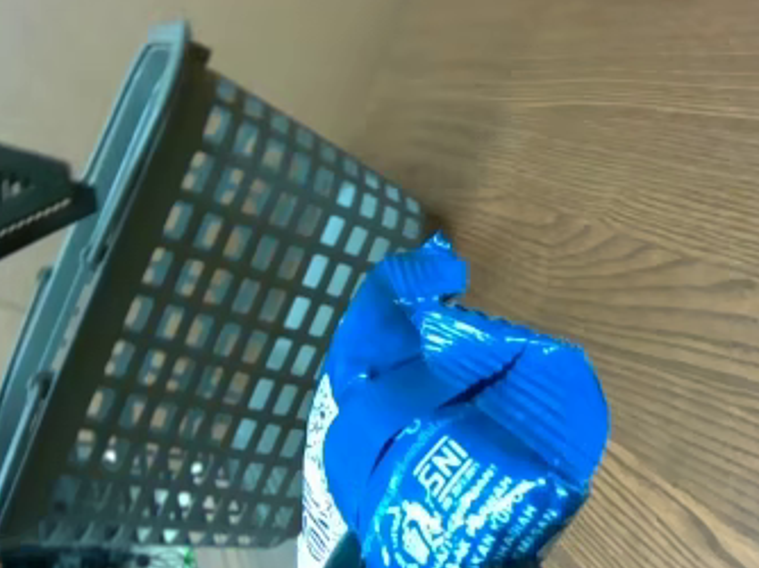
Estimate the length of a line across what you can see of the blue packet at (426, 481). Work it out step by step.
Physical span ≈ 2.9 cm
Edges: (321, 426), (548, 546)
Apparent span = √((548 − 321)² + (546 − 426)²) = 257 px
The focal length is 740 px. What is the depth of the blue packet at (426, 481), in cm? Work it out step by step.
Depth = focal length × physical span / apparent span = 740 × 2.9 / 257 = 8.4 cm
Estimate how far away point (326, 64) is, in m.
0.958
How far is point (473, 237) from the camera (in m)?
0.642
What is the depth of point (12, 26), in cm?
82.5
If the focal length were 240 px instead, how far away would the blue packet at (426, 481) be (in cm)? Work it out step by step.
Depth = focal length × physical span / apparent span = 240 × 2.9 / 257 = 2.7 cm
